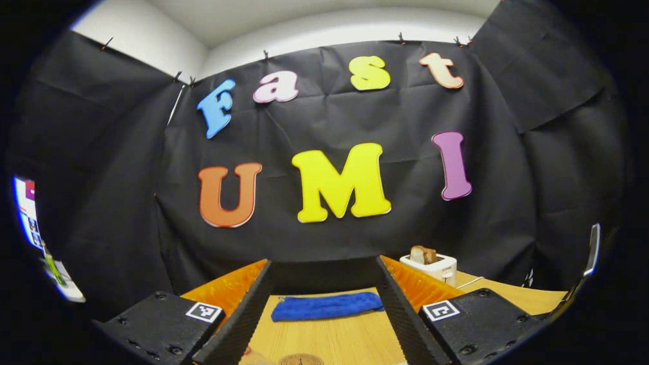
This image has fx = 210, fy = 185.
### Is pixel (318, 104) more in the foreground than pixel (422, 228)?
No

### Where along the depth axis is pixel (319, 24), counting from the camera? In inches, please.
Approximately 42.6 in

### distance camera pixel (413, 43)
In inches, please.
Approximately 31.8 in

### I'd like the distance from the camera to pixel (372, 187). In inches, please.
Approximately 26.6 in

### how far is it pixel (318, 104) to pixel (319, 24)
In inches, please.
Approximately 40.0 in

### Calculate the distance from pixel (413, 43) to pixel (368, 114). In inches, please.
Approximately 26.2 in

